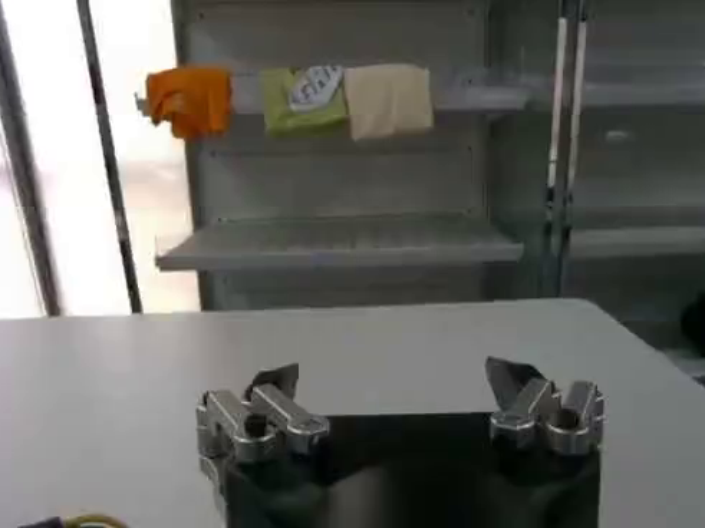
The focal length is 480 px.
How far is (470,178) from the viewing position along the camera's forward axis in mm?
1474

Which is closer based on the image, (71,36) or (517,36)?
(517,36)

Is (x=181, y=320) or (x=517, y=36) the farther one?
(x=517, y=36)

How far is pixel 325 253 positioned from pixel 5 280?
147.9 cm

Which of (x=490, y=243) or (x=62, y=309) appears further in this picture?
(x=62, y=309)

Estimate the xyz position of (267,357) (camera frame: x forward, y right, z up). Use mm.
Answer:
(502, -88, -98)

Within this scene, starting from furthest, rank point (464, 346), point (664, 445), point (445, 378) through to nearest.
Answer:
point (464, 346) → point (445, 378) → point (664, 445)

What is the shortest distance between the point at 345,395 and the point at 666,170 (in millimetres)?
1499

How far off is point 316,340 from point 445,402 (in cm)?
18.2

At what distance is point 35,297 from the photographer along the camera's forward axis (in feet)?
6.28

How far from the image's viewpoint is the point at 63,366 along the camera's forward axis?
0.51m

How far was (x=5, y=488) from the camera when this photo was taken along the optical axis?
1.097ft

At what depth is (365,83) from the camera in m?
1.07

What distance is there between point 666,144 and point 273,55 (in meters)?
1.25

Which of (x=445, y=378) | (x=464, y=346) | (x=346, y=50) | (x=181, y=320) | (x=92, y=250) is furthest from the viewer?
(x=92, y=250)

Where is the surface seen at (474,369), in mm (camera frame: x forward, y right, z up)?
(456, 120, -103)

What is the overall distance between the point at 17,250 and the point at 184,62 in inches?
40.65

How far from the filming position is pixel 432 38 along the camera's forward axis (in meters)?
1.40

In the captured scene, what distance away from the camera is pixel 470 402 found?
0.40 m

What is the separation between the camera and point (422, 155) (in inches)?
57.53

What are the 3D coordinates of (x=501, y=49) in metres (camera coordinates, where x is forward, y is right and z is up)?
(1.325, 0.424, 0.607)

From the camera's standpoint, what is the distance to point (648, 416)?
364 millimetres

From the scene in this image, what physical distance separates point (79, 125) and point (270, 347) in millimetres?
1570
